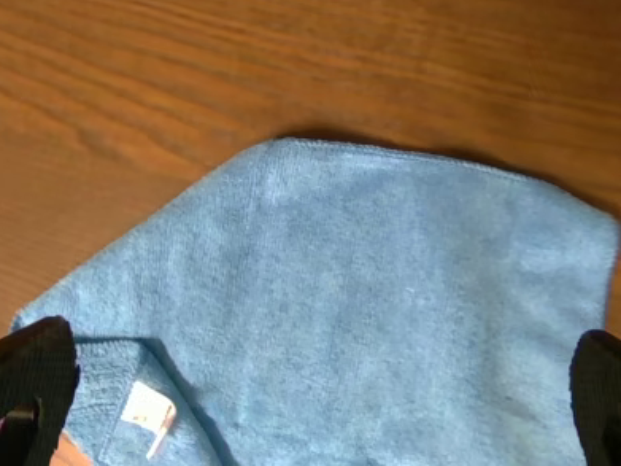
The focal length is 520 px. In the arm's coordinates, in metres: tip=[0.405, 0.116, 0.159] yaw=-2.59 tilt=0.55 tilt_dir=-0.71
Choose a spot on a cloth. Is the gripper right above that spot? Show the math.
Cloth: at (351, 299)
Spot straight below the gripper: (382, 277)
Offset right in the image ≈ -0.016 m
Offset up in the image ≈ -0.010 m
Image right, in the arm's axes = (cos(yaw), sin(yaw)) = (cos(-2.59), sin(-2.59)) = (-0.852, -0.524)
Image up, in the arm's axes = (-sin(yaw), cos(yaw)) = (0.524, -0.852)
Move = offset right × image right + offset up × image up = -0.016 × (-0.852, -0.524) + (-0.010) × (0.524, -0.852) = (0.008, 0.017) m
Target = tip + move = (0.405, 0.116) + (0.008, 0.017) = (0.413, 0.133) m
Length of the move = √(0.008² + 0.017²) = 0.019 m
Lined up (within 0.02 m)? 0.019 < 0.02, so yes
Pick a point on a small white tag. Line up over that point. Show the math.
Small white tag: at (151, 411)
Spot straight below the gripper: (382, 277)
Offset right in the image ≈ -0.116 m
Offset up in the image ≈ -0.068 m
Image right, in the arm's axes = (cos(yaw), sin(yaw)) = (cos(-2.59), sin(-2.59)) = (-0.852, -0.524)
Image up, in the arm's axes = (-sin(yaw), cos(yaw)) = (0.524, -0.852)
Move = offset right × image right + offset up × image up = -0.116 × (-0.852, -0.524) + (-0.068) × (0.524, -0.852) = (0.063, 0.119) m
Target = tip + move = (0.405, 0.116) + (0.063, 0.119) = (0.468, 0.235) m
Length of the move = √(0.063² + 0.119²) = 0.135 m
Lined up before the move (within 0.02 m)? 0.135 ≥ 0.02, so no
